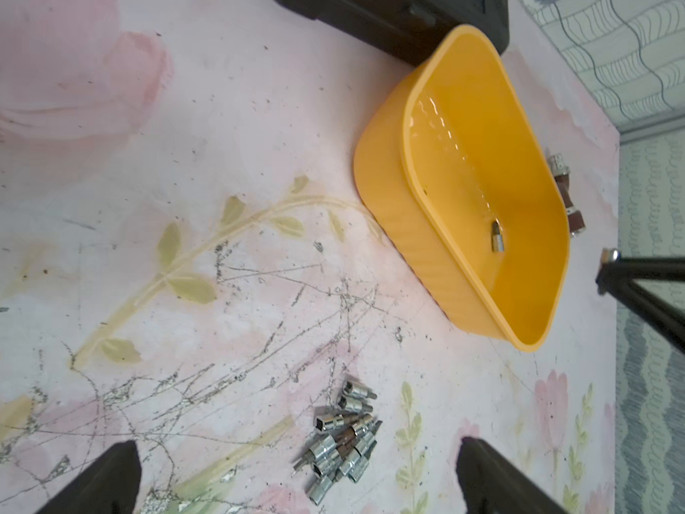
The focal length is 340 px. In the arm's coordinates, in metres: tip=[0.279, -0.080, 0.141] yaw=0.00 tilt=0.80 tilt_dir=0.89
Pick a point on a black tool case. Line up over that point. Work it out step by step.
Black tool case: pixel (400, 11)
Where the gripper would land: (183, 384)
Offset right in the image ~ 0.130 m
Offset up in the image ~ 0.241 m
Image right, in the arm's axes = (cos(yaw), sin(yaw)) = (cos(0.00), sin(0.00)) = (1.000, 0.000)
Image up, in the arm's axes = (-sin(yaw), cos(yaw)) = (0.000, 1.000)
Move = offset right * image right + offset up * image up = 0.130 * (1.000, 0.000) + 0.241 * (0.000, 1.000) = (0.130, 0.241) m
New position = tip + move = (0.279, -0.080) + (0.130, 0.241) = (0.409, 0.161) m
Distance to move = sqrt(0.130**2 + 0.241**2) = 0.274 m
Already lined up (within 0.02 m)? 0.274 >= 0.02, so no
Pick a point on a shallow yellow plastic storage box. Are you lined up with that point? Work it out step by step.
Shallow yellow plastic storage box: pixel (451, 165)
Where the gripper would land: (183, 384)
Offset right in the image ~ 0.257 m
Offset up in the image ~ 0.177 m
Image right, in the arm's axes = (cos(yaw), sin(yaw)) = (cos(0.00), sin(0.00)) = (1.000, 0.000)
Image up, in the arm's axes = (-sin(yaw), cos(yaw)) = (0.000, 1.000)
Move = offset right * image right + offset up * image up = 0.257 * (1.000, 0.000) + 0.177 * (0.000, 1.000) = (0.257, 0.177) m
New position = tip + move = (0.279, -0.080) + (0.257, 0.177) = (0.536, 0.097) m
Distance to move = sqrt(0.257**2 + 0.177**2) = 0.312 m
Lined up (within 0.02 m)? 0.312 >= 0.02, so no
